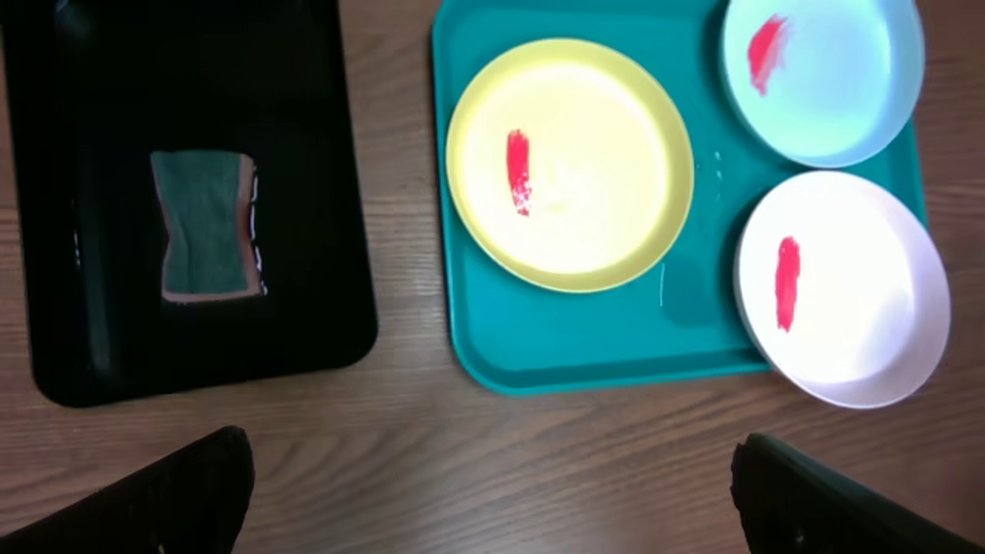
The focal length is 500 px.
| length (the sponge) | 9 cm |
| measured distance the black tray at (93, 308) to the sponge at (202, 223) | 9 cm |
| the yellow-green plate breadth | 19 cm |
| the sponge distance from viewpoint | 30 cm |
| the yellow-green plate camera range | 38 cm |
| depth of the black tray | 31 cm |
